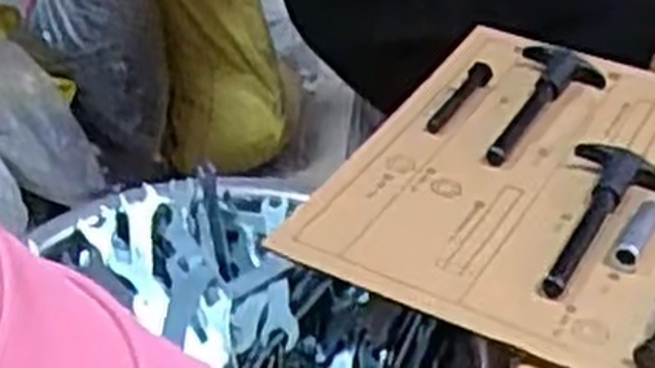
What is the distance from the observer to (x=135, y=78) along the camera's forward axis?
178.9cm

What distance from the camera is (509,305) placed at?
55.3 cm

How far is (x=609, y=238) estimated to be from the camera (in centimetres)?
59.6

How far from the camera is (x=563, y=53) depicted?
76.6cm

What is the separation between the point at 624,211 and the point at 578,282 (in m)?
0.077

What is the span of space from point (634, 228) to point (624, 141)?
8.6 centimetres

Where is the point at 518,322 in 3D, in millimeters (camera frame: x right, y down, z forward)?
(94, 68, 542)

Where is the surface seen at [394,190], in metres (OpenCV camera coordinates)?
(0.039, 0.004, 0.638)

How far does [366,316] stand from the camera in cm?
74.1

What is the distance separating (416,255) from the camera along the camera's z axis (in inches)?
22.99

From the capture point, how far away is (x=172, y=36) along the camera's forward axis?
6.781 ft

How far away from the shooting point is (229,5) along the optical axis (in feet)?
6.508

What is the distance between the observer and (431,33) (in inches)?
42.68

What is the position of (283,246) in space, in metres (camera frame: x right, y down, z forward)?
(-0.024, 0.033, 0.585)
